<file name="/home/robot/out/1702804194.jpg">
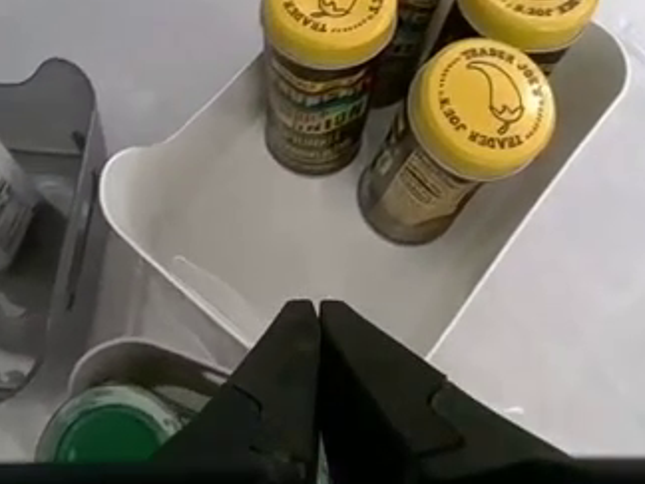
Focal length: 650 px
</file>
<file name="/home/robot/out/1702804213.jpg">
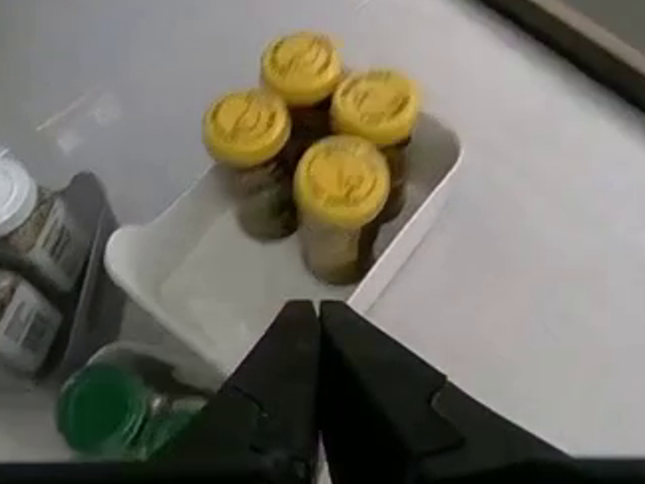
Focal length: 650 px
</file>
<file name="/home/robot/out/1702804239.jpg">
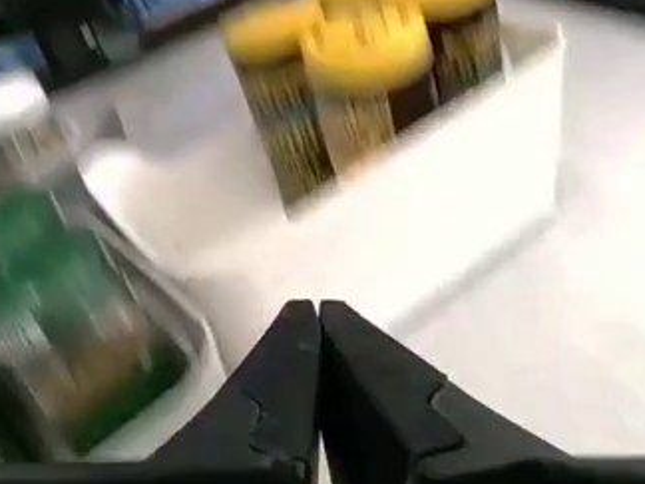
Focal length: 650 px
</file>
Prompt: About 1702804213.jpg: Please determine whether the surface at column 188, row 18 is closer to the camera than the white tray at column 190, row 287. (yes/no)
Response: No.

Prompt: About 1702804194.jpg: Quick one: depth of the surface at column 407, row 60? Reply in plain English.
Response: About 31 centimeters.

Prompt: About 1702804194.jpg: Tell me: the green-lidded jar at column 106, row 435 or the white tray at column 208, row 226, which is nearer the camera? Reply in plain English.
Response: I'd say the green-lidded jar.

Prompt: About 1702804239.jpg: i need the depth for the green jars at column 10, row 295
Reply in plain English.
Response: Close to 17 centimeters.

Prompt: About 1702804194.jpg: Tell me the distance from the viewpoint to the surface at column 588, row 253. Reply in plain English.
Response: About 34 centimeters.

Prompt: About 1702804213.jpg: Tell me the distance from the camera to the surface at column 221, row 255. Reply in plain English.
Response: 45 centimeters or so.

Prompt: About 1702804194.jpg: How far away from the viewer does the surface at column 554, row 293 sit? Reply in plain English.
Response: It's 33 centimeters away.

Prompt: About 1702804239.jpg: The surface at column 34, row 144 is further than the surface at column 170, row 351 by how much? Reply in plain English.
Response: 12 centimeters.

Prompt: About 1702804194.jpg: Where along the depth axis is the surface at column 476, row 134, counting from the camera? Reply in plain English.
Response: 22 centimeters, roughly.

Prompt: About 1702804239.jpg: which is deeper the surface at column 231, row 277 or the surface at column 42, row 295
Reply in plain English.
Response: The surface at column 231, row 277.

